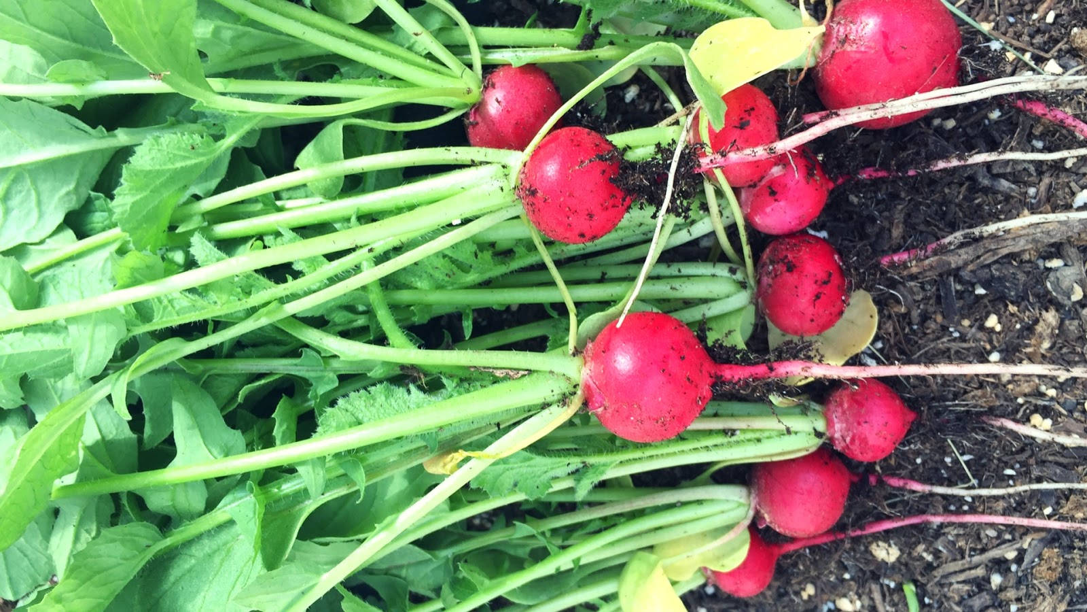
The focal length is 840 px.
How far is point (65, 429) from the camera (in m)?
0.193
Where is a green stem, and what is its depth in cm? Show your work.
Position in the image: (345, 439)
Edges: (54, 496), (571, 387)
Size in the image = √((571 − 54)² + (496 − 387)²) = 528 px
True size ≈ 12.0 cm
Distance from the camera = focal length × true size ÷ size in the image = 840 × 12.0 ÷ 528 = 19.1 cm
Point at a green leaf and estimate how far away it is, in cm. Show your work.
Position in the image: (193, 447)
Edges: (179, 515), (204, 390)
Size in the image = √((204 − 179)² + (515 − 390)²) = 127 px
True size ≈ 3.1 cm
Distance from the camera = focal length × true size ÷ size in the image = 840 × 3.1 ÷ 127 = 20.5 cm
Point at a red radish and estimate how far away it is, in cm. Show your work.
Position in the image: (646, 377)
Edges: (597, 416), (697, 338)
Size in the image = √((697 − 597)² + (416 − 338)²) = 127 px
True size ≈ 3.0 cm
Distance from the camera = focal length × true size ÷ size in the image = 840 × 3.0 ÷ 127 = 19.8 cm
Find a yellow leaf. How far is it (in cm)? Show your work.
Position in the image: (748, 50)
Edges: (693, 61), (822, 34)
Size in the image = √((822 − 693)² + (61 − 34)²) = 132 px
True size ≈ 2.8 cm
Distance from the camera = focal length × true size ÷ size in the image = 840 × 2.8 ÷ 132 = 17.8 cm
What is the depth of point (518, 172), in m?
0.196
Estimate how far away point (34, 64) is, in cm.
20.4
